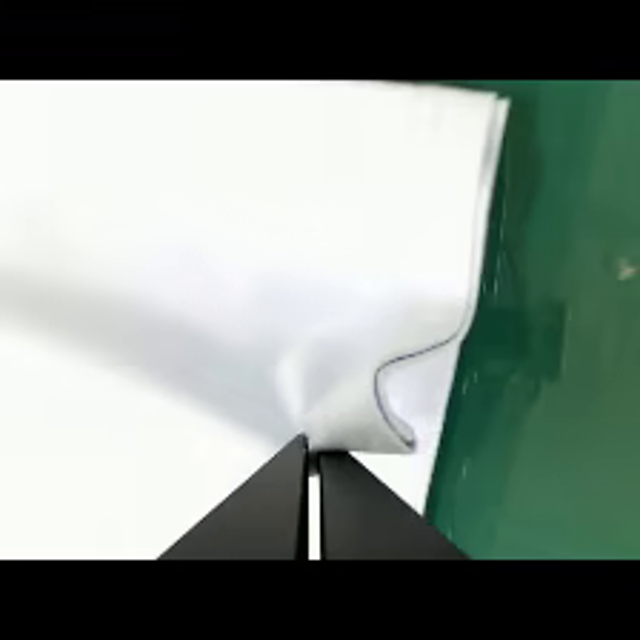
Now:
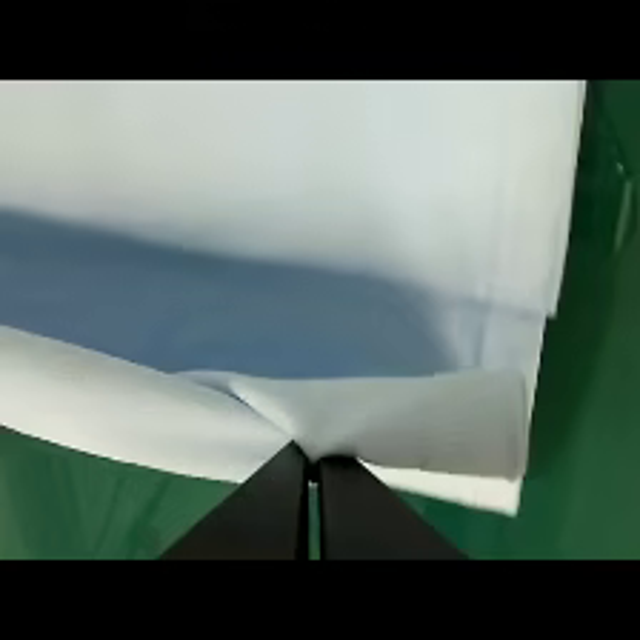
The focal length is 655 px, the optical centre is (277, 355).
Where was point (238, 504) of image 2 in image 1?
on the gripper
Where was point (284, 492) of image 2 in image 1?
on the gripper
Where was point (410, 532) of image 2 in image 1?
on the gripper
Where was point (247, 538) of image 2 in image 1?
on the gripper
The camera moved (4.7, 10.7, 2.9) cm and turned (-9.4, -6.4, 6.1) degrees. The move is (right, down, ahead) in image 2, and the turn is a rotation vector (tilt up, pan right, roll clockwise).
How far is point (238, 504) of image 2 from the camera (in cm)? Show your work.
In image 1: it moves with the camera, so can't triangulate
Estimated depth ≈ 12.3 cm
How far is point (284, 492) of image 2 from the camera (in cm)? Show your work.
In image 1: it moves with the camera, so can't triangulate
Estimated depth ≈ 13.0 cm
